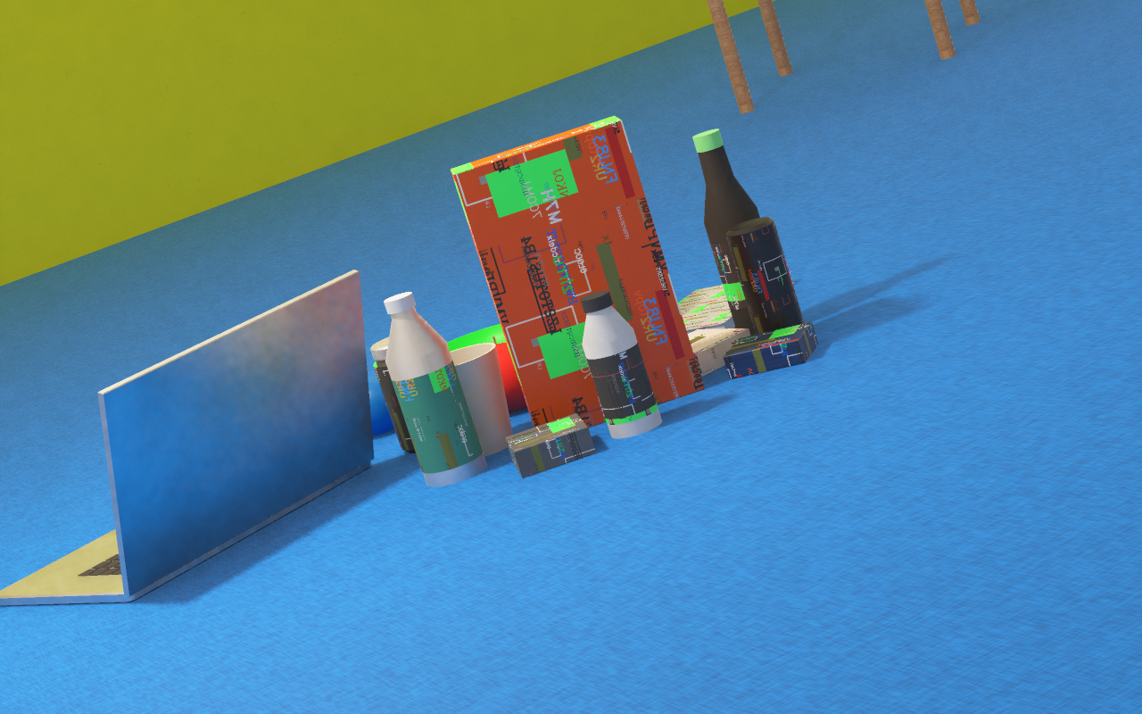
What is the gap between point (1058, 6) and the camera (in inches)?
179.02

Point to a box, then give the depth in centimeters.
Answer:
(771, 351), 250.0 centimeters

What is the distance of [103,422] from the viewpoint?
2315mm

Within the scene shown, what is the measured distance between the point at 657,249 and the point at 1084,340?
0.461 metres

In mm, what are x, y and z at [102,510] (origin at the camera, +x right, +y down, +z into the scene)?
(-548, 179, 2854)

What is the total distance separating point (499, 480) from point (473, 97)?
367.4cm

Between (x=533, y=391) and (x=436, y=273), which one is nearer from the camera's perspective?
(x=533, y=391)

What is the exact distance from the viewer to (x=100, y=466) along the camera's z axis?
10.211ft

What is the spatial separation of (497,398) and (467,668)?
2.200 feet

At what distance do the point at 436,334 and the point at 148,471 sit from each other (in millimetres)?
318

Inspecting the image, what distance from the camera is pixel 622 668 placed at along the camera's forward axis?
1776 millimetres

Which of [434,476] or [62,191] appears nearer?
[434,476]

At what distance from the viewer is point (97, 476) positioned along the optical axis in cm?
305.6

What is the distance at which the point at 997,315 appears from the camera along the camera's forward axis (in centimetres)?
244.0

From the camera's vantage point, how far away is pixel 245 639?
7.049 feet

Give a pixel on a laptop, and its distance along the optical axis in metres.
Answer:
(221, 446), 2.445 metres

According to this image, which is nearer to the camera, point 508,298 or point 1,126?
point 508,298

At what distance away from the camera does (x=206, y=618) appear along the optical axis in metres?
2.256

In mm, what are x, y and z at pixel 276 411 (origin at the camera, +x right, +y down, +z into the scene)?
(-302, 56, 2498)
